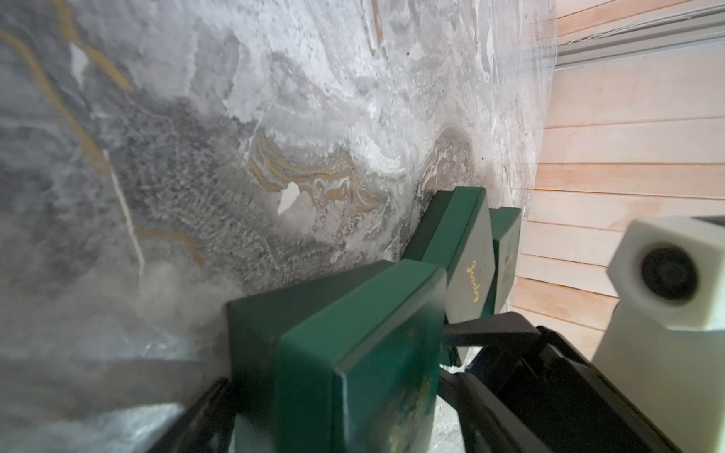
The camera is separated from the spot at 513,132 by 378 millimeters.
From where the picture was taken, the spot at 198,150 is about 76 millimeters away.
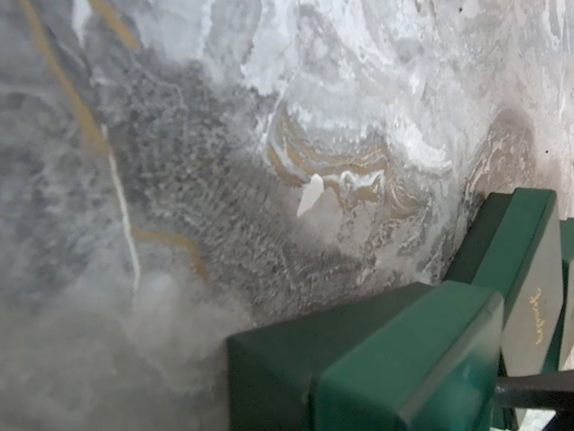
The camera is separated from the spot at 59,37 by 71 millimeters.
From where the picture was taken, the spot at 547,390 is about 134 millimeters away.
